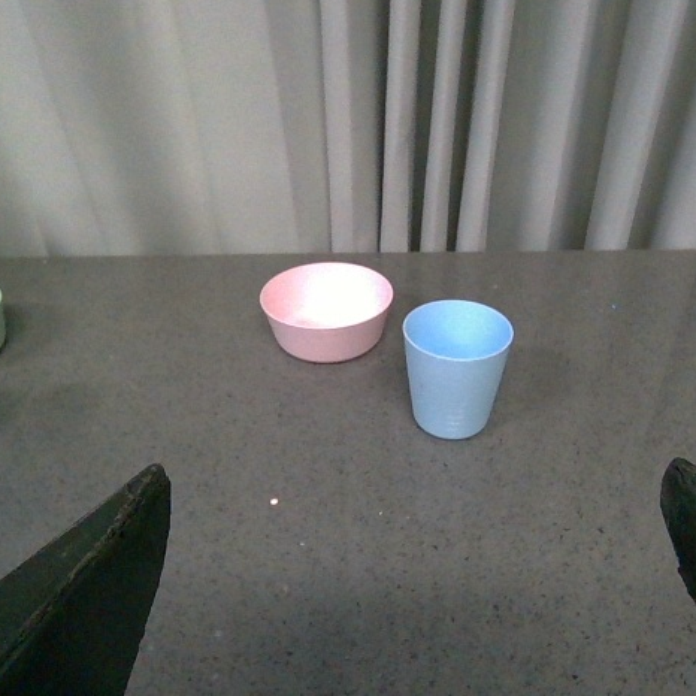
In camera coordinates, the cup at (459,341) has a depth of 18.0 inches.
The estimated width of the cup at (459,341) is 2.6 inches.
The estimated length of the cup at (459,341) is 4.0 inches.
